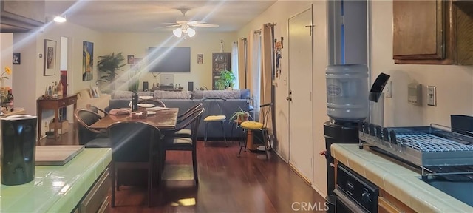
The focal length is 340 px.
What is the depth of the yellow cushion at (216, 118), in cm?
562.9
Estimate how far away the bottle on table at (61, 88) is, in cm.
648.8
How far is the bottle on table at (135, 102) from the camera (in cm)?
407.8
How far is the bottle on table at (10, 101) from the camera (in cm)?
463.3
